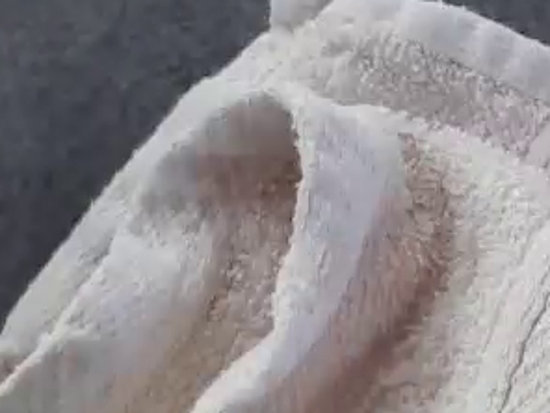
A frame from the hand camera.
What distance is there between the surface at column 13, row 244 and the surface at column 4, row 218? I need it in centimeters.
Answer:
1 centimeter
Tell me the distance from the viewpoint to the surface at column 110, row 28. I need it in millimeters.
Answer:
274 millimeters
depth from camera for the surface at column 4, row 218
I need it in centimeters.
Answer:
26 centimeters
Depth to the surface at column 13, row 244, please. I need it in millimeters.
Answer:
253 millimeters
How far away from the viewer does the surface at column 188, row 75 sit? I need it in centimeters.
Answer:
25 centimeters
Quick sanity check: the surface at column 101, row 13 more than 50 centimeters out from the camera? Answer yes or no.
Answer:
No
